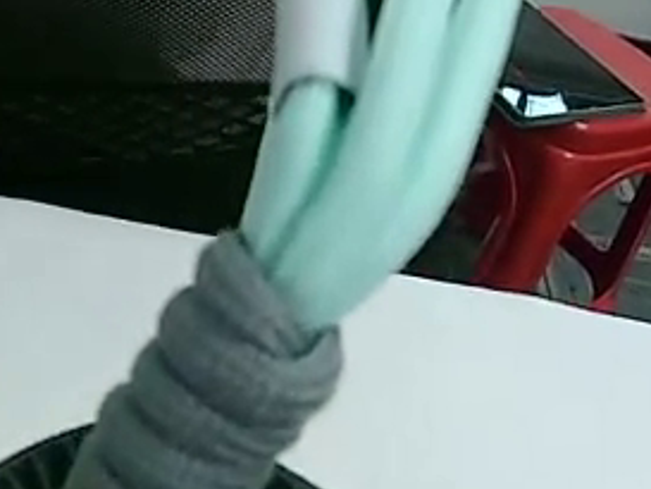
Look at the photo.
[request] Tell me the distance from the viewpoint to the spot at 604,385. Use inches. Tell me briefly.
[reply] The spot at 604,385 appears at a camera distance of 18 in.
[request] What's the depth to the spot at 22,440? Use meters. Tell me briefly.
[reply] From where the picture was taken, the spot at 22,440 is about 0.36 m away.
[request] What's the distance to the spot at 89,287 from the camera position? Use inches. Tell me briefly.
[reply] Looking through the camera, the spot at 89,287 is about 16 in away.
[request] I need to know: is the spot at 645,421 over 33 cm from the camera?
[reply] yes
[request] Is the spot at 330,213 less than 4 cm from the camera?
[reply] no
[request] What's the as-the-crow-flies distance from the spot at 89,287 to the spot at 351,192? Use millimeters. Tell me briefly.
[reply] distance from the spot at 89,287 to the spot at 351,192 is roughly 329 mm
